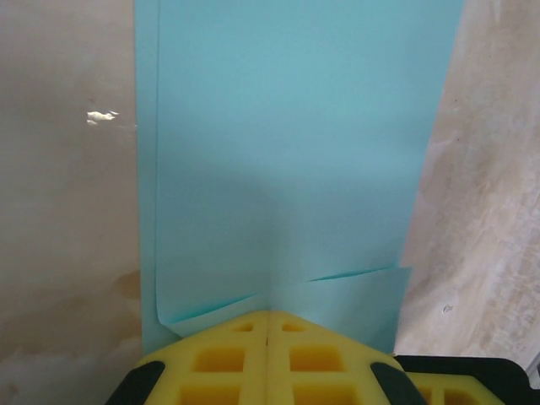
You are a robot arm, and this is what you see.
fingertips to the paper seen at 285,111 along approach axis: 1.0 cm.
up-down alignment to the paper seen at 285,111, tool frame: Up 5.7 cm.
